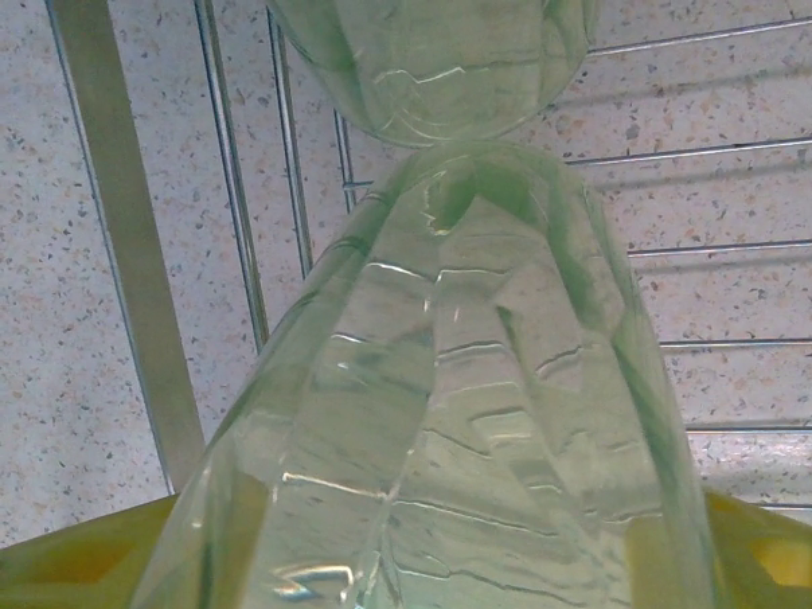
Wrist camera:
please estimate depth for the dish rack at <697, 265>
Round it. 18 centimetres
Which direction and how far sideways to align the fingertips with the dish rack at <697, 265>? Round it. Right: 9 centimetres
